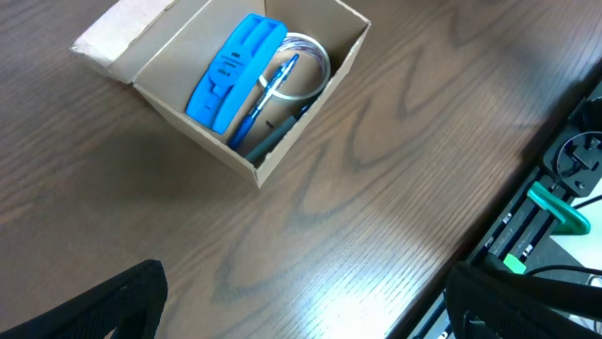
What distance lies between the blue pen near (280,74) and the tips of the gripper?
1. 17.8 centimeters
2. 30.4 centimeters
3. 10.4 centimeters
2.
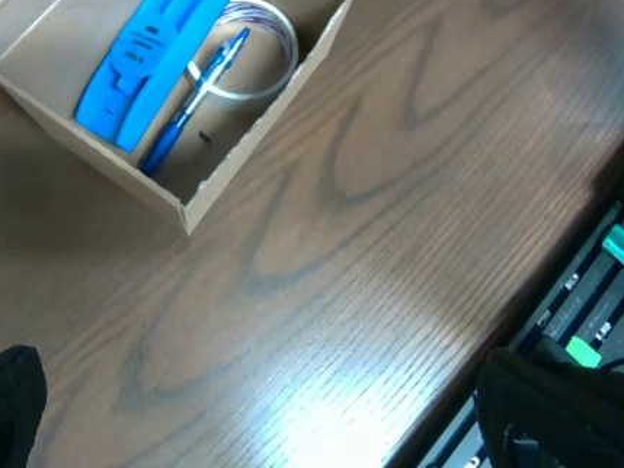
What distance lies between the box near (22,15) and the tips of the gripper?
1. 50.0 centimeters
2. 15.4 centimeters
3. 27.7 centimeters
3.
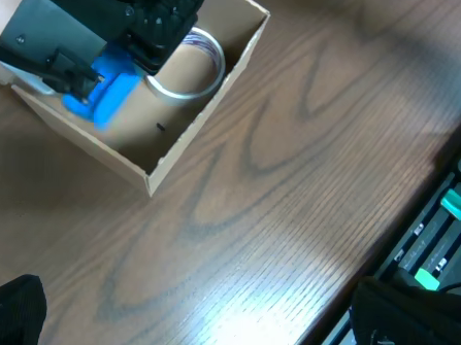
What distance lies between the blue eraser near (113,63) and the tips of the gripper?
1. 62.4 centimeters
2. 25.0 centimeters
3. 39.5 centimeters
2.
